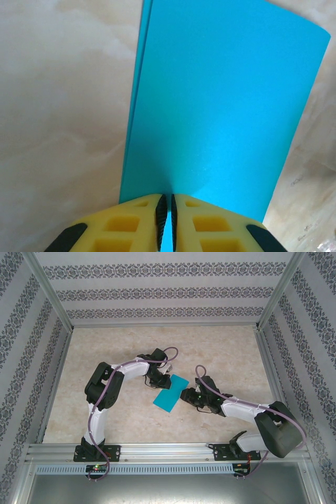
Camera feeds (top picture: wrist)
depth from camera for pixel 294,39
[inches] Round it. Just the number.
4
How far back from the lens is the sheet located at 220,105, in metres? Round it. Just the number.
0.09
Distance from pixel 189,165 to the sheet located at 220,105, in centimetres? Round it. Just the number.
3
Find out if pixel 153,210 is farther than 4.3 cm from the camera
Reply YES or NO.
YES
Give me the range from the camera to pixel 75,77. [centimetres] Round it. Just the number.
6
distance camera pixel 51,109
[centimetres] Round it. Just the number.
6
